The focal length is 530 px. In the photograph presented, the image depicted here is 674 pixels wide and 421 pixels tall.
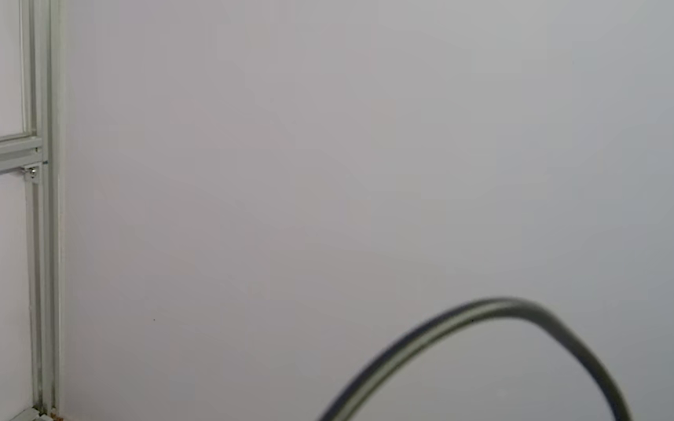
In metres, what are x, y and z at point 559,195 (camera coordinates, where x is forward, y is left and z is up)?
(0.544, -0.188, 0.007)

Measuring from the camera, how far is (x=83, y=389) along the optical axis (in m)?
0.751

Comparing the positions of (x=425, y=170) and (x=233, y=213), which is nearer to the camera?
(x=425, y=170)

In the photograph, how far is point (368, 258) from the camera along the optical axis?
1.955 ft

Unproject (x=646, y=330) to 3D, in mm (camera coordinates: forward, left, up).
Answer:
(550, -266, -106)

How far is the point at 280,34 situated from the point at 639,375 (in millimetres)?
457

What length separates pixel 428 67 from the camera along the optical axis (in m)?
0.548

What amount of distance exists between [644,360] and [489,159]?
0.725 feet

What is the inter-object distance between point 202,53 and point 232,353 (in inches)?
13.52

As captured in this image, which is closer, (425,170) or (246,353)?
(425,170)

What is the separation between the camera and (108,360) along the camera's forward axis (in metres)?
0.723

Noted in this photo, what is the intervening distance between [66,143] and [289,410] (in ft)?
1.459

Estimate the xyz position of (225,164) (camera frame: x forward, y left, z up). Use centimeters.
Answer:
(61.4, 13.3, 4.9)

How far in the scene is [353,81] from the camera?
1.853 ft

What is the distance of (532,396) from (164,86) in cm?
50.5

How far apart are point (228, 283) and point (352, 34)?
0.961 feet

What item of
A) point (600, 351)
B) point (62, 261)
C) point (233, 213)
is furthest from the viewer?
point (62, 261)

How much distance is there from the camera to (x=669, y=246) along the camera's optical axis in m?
0.533

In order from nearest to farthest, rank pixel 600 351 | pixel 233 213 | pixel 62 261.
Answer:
pixel 600 351
pixel 233 213
pixel 62 261

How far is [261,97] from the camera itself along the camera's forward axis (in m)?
0.589

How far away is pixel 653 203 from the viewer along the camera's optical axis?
0.530 meters

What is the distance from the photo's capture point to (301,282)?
0.620m
